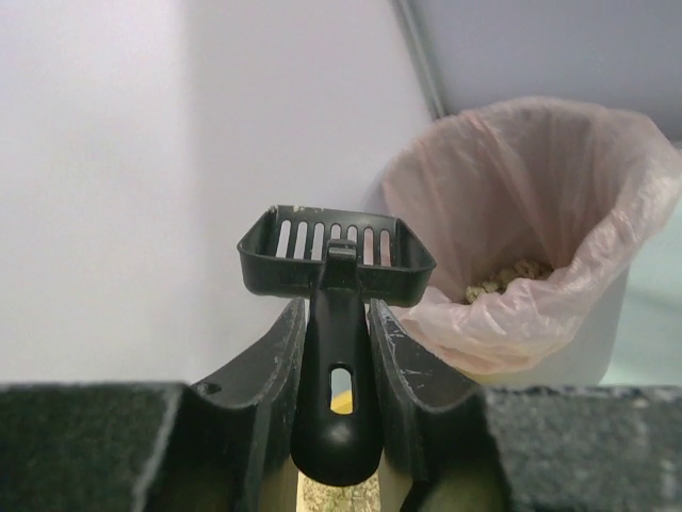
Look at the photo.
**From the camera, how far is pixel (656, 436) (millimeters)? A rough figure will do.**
35 millimeters

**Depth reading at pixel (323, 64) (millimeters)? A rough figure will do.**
688 millimeters

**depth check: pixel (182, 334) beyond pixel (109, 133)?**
yes

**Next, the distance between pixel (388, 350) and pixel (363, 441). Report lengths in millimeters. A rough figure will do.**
22 millimeters

